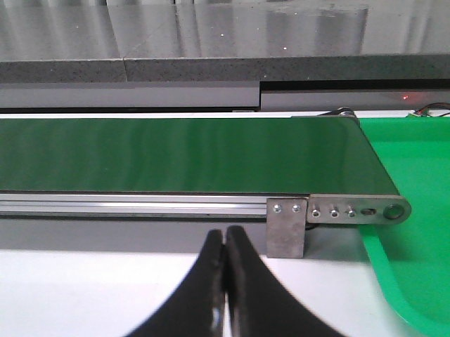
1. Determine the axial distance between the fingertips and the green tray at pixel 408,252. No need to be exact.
17 cm.
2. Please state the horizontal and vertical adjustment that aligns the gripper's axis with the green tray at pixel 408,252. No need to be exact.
Right: 16 cm and down: 12 cm.
